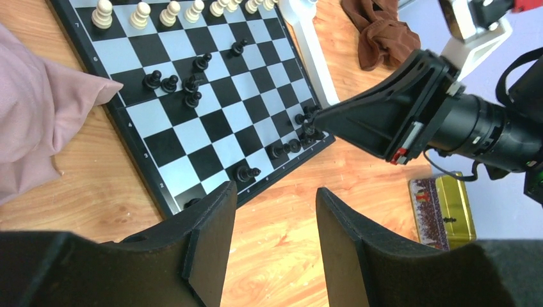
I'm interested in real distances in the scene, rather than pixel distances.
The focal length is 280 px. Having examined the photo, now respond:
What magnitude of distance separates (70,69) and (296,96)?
0.27m

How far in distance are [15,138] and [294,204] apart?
302 millimetres

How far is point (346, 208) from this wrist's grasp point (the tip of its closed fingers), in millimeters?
50

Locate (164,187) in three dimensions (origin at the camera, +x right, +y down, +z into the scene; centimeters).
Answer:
(-10.8, 3.0, 26.6)

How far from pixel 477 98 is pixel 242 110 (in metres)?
0.24

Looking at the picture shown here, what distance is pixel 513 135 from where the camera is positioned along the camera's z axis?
0.804 ft

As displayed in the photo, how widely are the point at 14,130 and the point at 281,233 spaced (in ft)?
0.95

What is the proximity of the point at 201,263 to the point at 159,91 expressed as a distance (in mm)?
238

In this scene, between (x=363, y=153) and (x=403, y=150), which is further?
(x=363, y=153)

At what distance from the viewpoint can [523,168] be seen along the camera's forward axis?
25.9cm

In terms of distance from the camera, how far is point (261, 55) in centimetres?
37.4

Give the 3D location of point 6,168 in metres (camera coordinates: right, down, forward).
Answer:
(-0.167, 0.008, 0.170)

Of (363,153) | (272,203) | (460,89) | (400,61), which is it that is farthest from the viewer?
(400,61)

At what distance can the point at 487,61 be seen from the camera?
0.64 m

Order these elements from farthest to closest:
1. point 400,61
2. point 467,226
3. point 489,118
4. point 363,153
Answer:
point 467,226, point 400,61, point 363,153, point 489,118

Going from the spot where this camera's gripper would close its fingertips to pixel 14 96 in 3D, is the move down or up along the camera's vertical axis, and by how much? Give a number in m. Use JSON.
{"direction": "up", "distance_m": 0.047}

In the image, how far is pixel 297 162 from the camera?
0.38 m

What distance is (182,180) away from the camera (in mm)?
278

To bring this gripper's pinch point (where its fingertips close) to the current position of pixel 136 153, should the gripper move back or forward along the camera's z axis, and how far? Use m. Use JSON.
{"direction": "forward", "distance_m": 0.107}

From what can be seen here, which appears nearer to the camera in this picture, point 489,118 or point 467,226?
point 489,118

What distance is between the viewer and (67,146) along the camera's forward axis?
236mm

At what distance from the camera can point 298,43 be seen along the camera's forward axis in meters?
0.45

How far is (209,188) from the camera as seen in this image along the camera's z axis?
0.964 ft

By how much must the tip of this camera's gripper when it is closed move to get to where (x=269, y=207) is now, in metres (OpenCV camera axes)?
(-0.009, 0.048, 0.209)

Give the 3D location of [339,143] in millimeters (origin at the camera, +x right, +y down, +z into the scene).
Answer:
(107, -22, 472)

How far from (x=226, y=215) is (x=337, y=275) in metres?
0.05

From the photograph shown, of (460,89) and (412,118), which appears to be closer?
(460,89)
